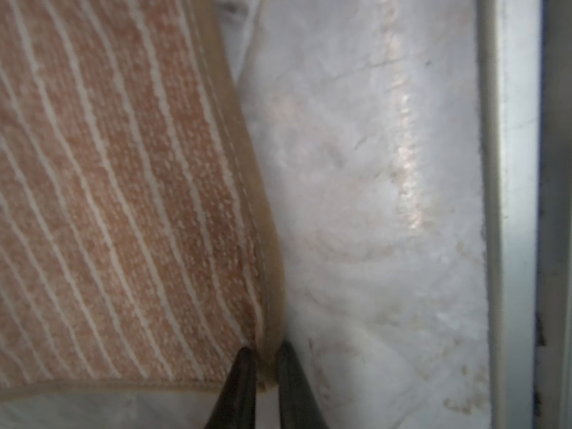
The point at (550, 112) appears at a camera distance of 67 mm.
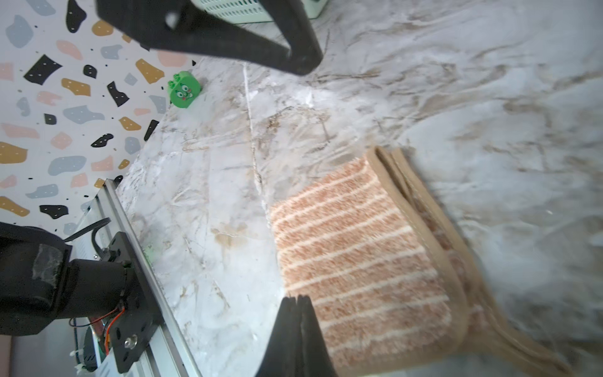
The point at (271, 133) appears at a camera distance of 271 mm.
